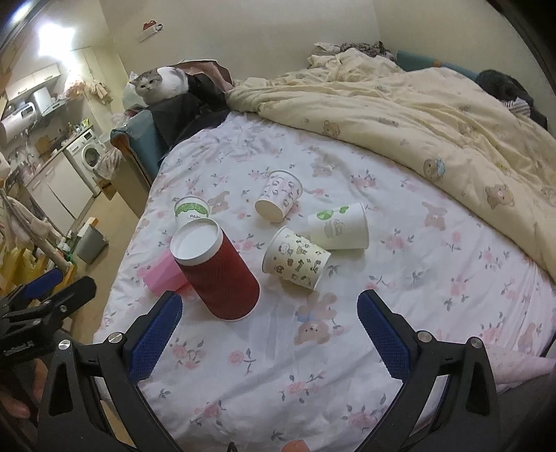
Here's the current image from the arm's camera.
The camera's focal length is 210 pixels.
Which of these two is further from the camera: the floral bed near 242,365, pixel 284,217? pixel 284,217
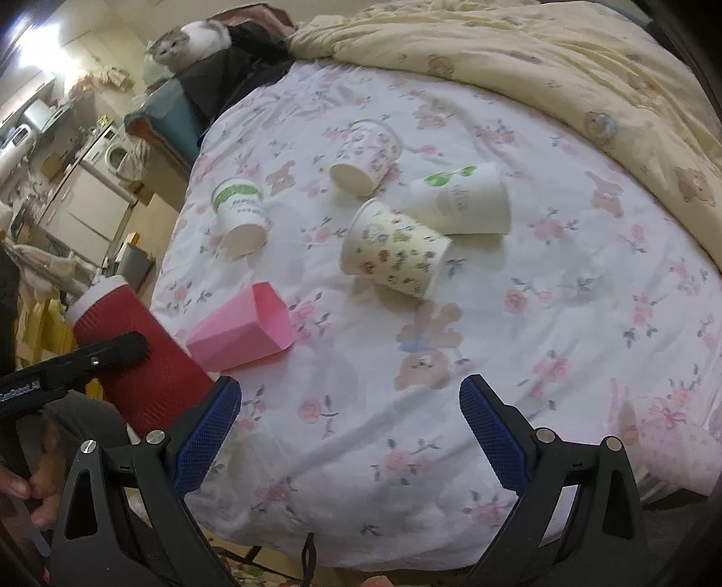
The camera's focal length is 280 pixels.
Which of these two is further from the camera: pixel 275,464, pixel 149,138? pixel 149,138
